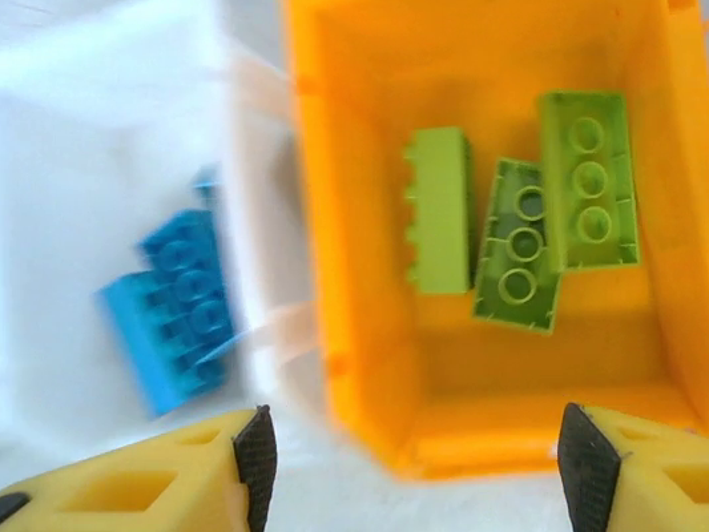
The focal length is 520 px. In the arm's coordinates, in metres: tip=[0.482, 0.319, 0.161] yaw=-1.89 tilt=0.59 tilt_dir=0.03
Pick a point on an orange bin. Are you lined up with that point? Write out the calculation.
Orange bin: pixel (334, 250)
Spot straight below the gripper: (485, 349)
Offset right in the image ≈ -0.039 m
Offset up in the image ≈ 0.039 m
Image right, in the arm's axes = (cos(yaw), sin(yaw)) = (cos(-1.89), sin(-1.89)) = (-0.314, -0.949)
Image up, in the arm's axes = (-sin(yaw), cos(yaw)) = (0.949, -0.314)
Move = offset right * image right + offset up * image up = -0.039 * (-0.314, -0.949) + 0.039 * (0.949, -0.314) = (0.049, 0.025) m
Goal = tip + move = (0.482, 0.319) + (0.049, 0.025) = (0.531, 0.344) m
Length of the move = sqrt(0.049^2 + 0.025^2) = 0.055 m
Lined up (within 0.02 m)? 0.055 >= 0.02, so no
